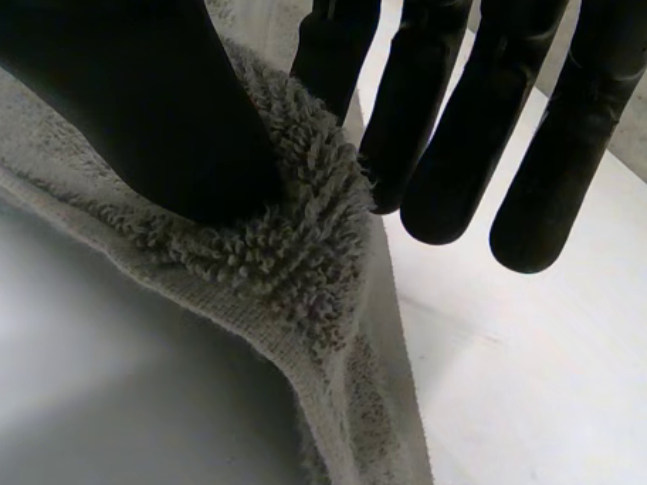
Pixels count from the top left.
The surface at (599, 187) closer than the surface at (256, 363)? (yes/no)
No
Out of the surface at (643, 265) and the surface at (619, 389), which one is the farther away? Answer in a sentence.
The more distant is the surface at (643, 265).
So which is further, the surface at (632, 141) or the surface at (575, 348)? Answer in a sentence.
The surface at (632, 141) is further away.
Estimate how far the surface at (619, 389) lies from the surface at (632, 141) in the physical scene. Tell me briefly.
~17.3 inches
